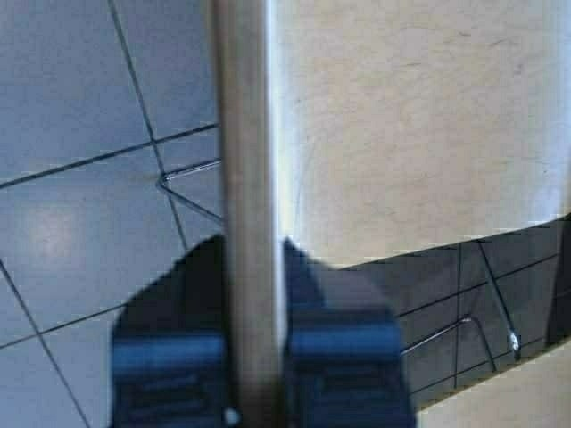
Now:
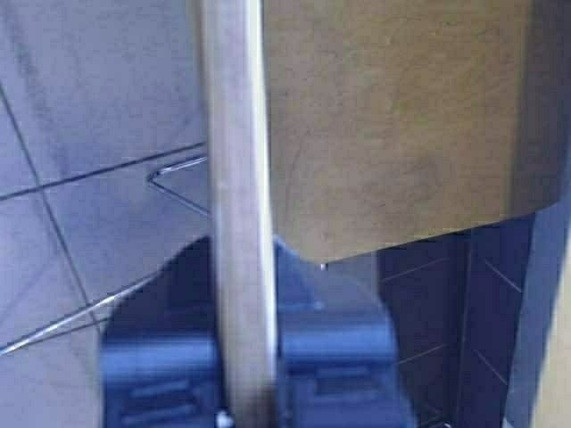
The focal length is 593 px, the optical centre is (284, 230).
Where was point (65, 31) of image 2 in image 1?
out of view
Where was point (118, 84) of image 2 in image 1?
out of view
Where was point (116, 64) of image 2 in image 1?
out of view
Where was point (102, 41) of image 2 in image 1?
out of view
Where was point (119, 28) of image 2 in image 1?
out of view
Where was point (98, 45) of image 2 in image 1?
out of view
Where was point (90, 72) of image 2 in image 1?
out of view
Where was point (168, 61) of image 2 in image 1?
out of view
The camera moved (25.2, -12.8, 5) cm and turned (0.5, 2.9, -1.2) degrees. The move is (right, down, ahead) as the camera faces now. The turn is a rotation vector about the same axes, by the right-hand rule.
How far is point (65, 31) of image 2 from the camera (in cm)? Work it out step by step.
Same point in image 1: out of view, so can't triangulate
Estimated depth ≈ 76.8 cm
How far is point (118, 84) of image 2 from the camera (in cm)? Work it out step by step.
Same point in image 1: out of view, so can't triangulate
Estimated depth ≈ 82.5 cm
